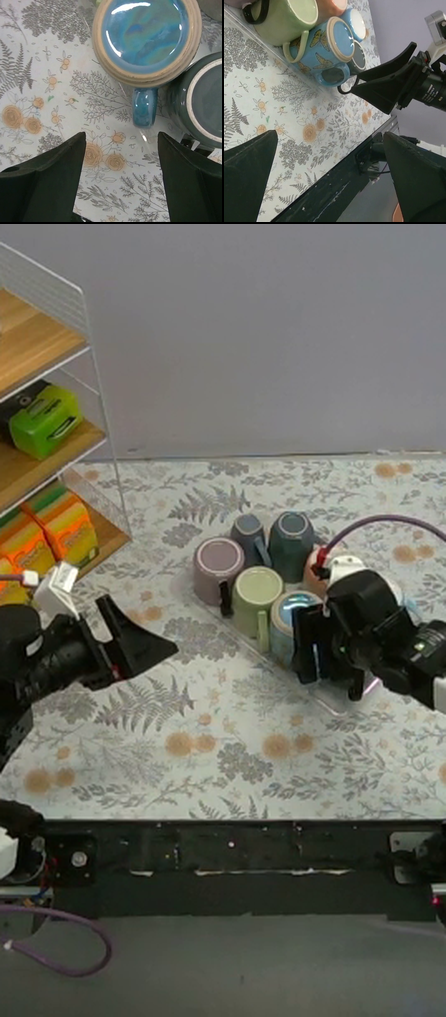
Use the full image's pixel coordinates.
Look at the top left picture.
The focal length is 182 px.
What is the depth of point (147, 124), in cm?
16.7
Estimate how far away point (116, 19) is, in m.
0.135
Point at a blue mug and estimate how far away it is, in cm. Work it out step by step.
Location: (146, 37)
Edge pixels: (100, 64), (188, 64)
Apparent size = 188 - 100 = 88 px
True size ~ 6.8 cm
Depth = focal length * true size / apparent size = 182 * 6.8 / 88 = 14.1 cm
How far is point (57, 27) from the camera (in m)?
0.265
